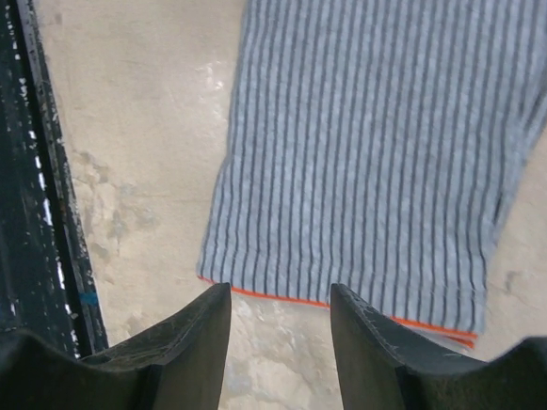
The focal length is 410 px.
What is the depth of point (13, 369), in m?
0.034
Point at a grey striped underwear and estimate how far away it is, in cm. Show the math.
Location: (410, 53)
Edges: (236, 79), (531, 147)
Apparent span = √((531 - 236)² + (147 - 79)²) = 303 px
Real span ≈ 17.0 cm
Distance from the camera = focal length × real span / apparent span = 410 × 17.0 / 303 = 23.0 cm
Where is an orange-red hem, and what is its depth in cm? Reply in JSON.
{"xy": [455, 335], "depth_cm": 22.1}
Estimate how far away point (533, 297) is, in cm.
21.1
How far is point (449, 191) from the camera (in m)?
0.221
